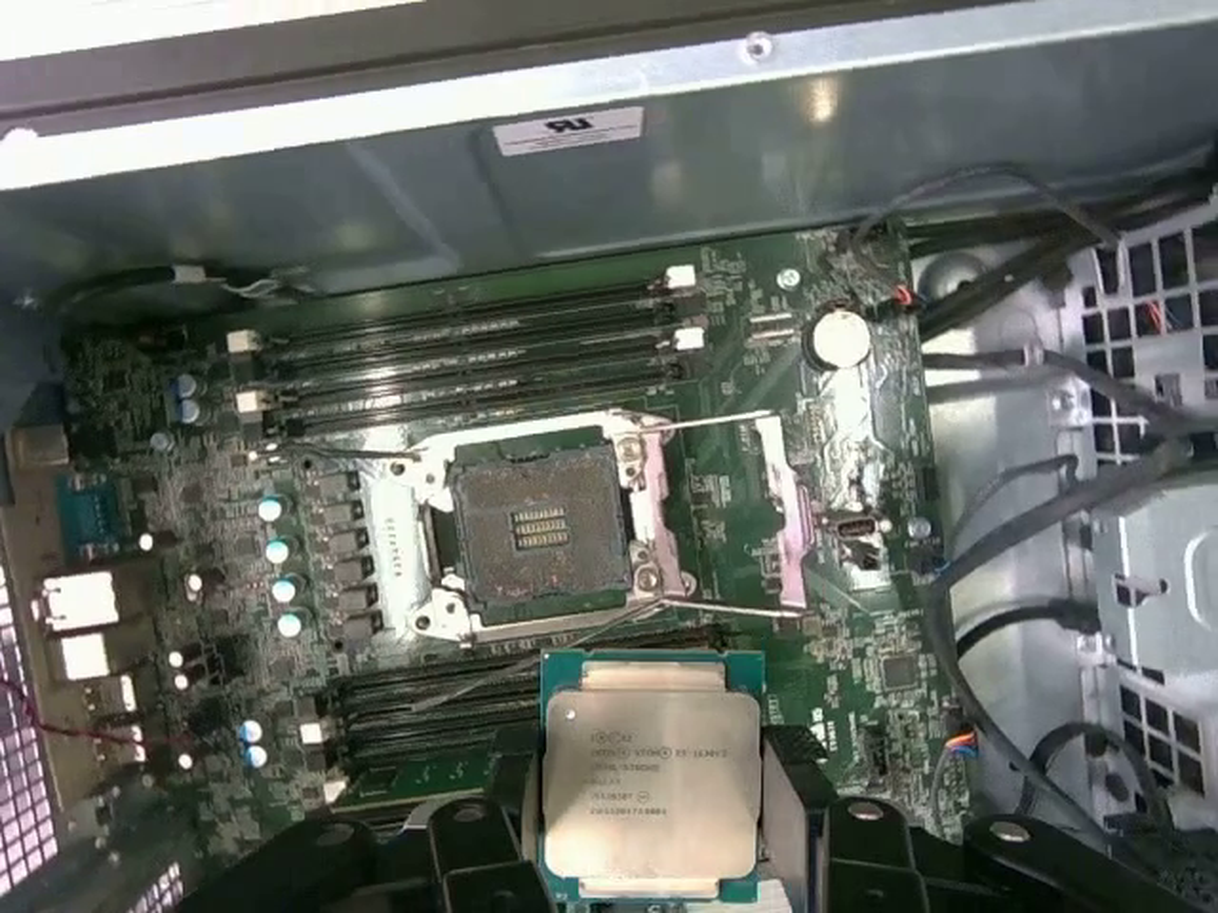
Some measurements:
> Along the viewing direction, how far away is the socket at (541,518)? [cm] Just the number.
27.0
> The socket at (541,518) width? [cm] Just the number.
5.8
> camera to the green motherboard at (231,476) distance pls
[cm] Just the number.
27.0
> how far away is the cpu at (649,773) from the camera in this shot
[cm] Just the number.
14.6
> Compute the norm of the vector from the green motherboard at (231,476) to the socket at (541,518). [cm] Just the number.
11.3
